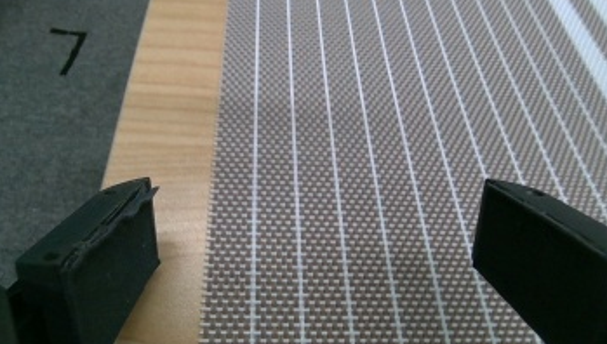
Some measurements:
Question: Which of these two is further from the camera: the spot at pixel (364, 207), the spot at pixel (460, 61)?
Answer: spot at pixel (460, 61)

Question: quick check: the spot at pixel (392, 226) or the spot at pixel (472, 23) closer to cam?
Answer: spot at pixel (392, 226)

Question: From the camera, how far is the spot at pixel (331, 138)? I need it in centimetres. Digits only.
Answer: 12.7

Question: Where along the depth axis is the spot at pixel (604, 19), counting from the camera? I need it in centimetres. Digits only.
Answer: 18.6

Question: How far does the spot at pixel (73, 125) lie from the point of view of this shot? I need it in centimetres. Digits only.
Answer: 83.3

